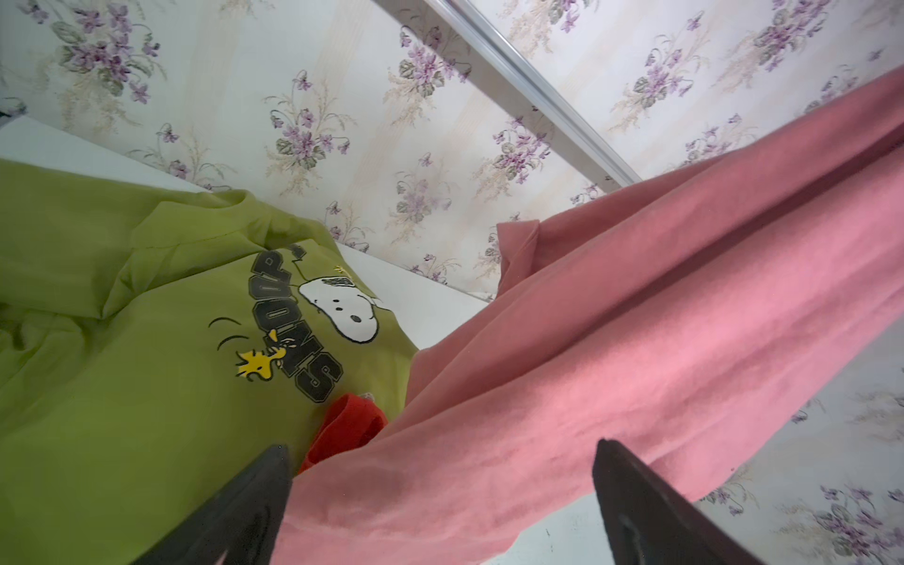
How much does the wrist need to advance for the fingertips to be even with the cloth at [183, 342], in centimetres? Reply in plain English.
Along the tool axis, the cloth at [183, 342] sits beyond the tool tip by 15.5 cm.
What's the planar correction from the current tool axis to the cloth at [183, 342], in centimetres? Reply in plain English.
The in-plane displacement from the gripper axis to the cloth at [183, 342] amounts to 21.6 cm to the left and 7.5 cm down.
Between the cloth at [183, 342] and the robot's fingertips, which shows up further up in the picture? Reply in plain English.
In the picture, the cloth at [183, 342] appears further up.
